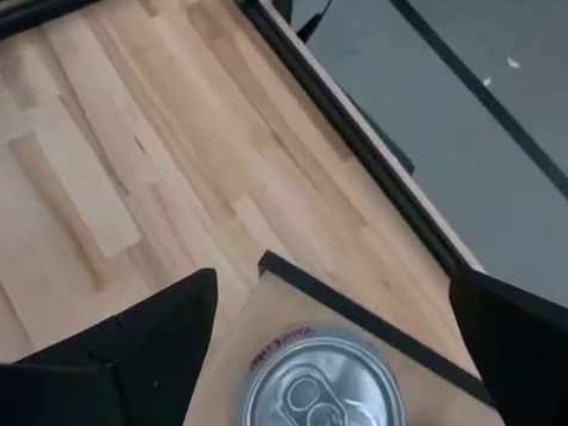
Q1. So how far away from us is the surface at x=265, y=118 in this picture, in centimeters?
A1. Estimated at 46.5 centimeters.

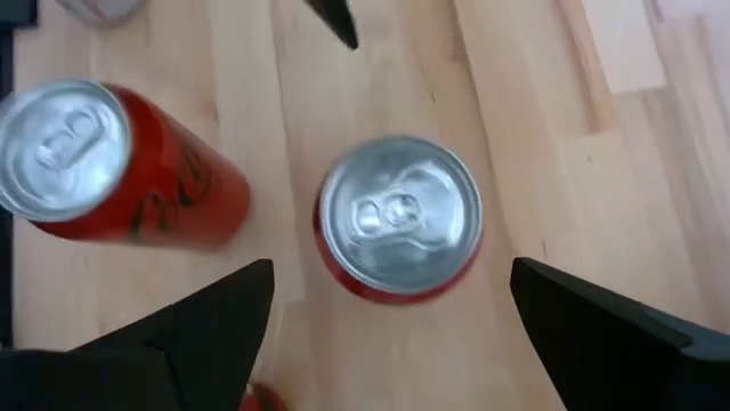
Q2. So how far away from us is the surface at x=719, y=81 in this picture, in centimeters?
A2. Estimated at 25.8 centimeters.

